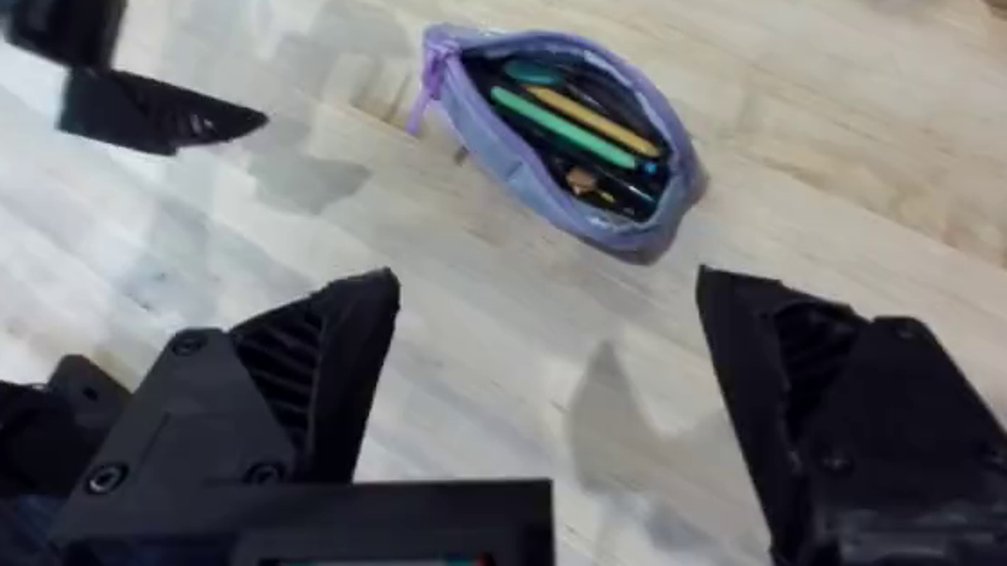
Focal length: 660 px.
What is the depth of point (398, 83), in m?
0.532
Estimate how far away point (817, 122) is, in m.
0.446
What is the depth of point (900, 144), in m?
0.430
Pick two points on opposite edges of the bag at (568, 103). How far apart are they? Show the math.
Actual size ≈ 10.0 cm
Edges: (513, 191), (603, 49)
Size in the image = √((603 − 513)² + (191 − 49)²) = 168 px
